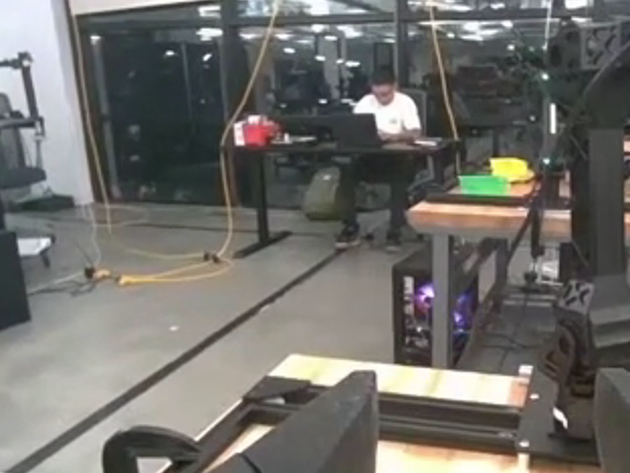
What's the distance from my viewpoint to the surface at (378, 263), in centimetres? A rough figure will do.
From the viewpoint of this photo, the surface at (378, 263) is 455 cm away.
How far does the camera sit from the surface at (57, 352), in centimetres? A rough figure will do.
Along the camera's viewing axis, the surface at (57, 352) is 338 cm out.
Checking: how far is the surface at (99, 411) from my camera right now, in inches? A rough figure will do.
From the viewpoint of this photo, the surface at (99, 411) is 107 in away.
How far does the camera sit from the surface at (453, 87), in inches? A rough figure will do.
The distance from the camera to the surface at (453, 87) is 183 in.
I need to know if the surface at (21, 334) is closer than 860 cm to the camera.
yep
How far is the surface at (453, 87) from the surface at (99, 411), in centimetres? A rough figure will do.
In the real scene, the surface at (453, 87) and the surface at (99, 411) are separated by 318 cm, point to point.
